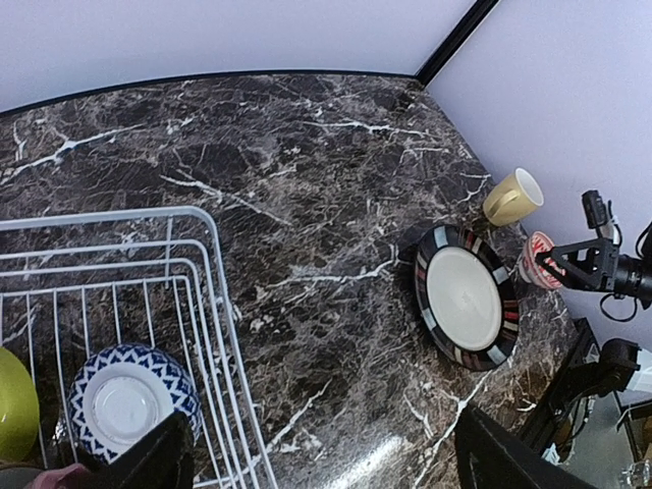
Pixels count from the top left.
If I wanted my jaws lined up with the blue-white bowl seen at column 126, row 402, how far would I slide sideways? Roughly is fine.
135 millimetres left
Still short of the blue-white bowl after the jaws advance 100 millimetres straight ahead? True or false?
false
